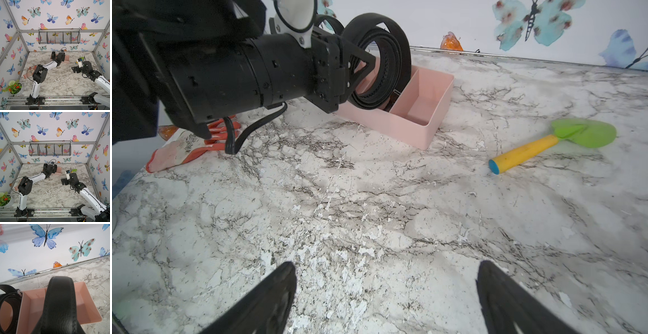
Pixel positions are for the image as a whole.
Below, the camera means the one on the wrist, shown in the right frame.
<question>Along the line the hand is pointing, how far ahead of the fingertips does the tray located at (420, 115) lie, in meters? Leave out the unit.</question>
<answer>0.328</answer>
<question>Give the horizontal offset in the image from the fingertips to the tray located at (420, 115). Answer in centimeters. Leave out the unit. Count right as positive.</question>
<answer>+7.6</answer>
